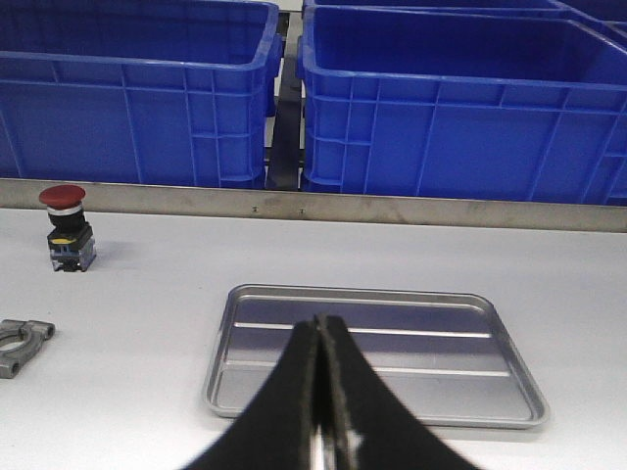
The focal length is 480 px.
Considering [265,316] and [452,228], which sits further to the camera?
[452,228]

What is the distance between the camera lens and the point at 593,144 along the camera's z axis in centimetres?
54.8

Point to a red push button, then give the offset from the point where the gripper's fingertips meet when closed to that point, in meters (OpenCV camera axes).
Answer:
[68,228], offset (-0.226, -0.028, 0.331)

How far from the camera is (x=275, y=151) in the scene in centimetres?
67.0

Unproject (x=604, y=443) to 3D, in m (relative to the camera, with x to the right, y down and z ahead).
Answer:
(0.194, 0.145, 0.320)

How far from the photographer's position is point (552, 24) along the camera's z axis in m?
0.77

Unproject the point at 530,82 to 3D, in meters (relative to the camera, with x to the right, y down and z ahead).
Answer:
(0.229, -0.147, 0.508)

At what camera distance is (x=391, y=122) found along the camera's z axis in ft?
1.74

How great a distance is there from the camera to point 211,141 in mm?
546

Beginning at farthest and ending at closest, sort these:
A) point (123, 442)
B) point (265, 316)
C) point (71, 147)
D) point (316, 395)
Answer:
1. point (71, 147)
2. point (265, 316)
3. point (123, 442)
4. point (316, 395)

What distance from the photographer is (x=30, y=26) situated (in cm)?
75.8

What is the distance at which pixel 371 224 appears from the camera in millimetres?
587

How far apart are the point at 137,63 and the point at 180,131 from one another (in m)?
0.08

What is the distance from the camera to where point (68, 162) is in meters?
0.56

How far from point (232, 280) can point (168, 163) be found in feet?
0.60

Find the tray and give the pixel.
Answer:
(372, 353)

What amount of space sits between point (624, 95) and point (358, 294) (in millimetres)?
356

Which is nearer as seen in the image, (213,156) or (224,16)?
(213,156)

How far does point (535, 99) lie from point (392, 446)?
0.53m
